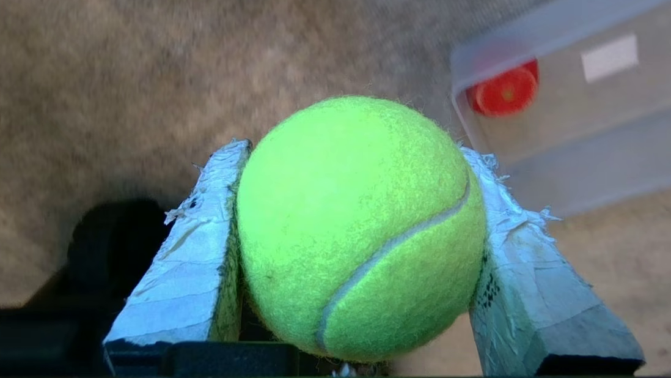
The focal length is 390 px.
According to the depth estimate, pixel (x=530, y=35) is 31 cm from the camera.
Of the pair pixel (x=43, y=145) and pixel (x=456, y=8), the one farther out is pixel (x=43, y=145).
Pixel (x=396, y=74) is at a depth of 37 cm.
